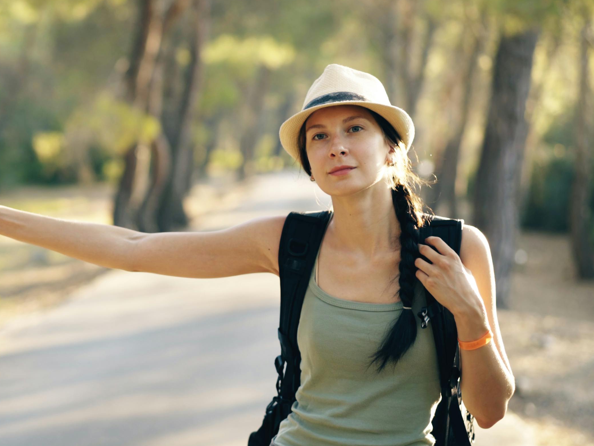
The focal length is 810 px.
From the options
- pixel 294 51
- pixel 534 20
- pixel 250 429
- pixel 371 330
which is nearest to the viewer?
pixel 371 330

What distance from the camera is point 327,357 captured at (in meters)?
2.27

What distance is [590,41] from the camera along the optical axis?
11.6m

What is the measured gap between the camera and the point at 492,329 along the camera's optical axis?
2346mm

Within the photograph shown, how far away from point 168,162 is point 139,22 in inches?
181

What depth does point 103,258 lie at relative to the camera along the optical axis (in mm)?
2604

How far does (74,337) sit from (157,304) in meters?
2.17

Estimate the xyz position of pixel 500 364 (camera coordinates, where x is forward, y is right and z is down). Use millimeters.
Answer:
(2198, 524, 368)

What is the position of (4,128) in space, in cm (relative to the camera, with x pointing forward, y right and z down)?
(3461, -1299, -419)

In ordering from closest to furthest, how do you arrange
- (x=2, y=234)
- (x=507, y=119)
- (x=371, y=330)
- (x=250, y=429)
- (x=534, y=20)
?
(x=371, y=330), (x=2, y=234), (x=250, y=429), (x=534, y=20), (x=507, y=119)

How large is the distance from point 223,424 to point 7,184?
29575 millimetres

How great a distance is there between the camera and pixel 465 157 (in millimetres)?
23760

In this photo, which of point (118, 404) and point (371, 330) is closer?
point (371, 330)

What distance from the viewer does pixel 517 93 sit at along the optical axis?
402 inches

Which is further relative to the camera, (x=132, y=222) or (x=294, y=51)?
(x=294, y=51)

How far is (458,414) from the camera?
7.86 feet

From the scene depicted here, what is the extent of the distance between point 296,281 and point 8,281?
1269 centimetres

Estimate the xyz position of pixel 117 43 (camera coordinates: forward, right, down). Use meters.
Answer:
(28.78, -6.53, -6.54)

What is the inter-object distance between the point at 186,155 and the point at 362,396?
20990mm

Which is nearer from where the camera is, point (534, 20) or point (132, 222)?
point (534, 20)

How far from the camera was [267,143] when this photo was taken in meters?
79.9

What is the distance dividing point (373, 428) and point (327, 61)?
2898cm

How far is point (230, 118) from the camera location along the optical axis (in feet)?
197
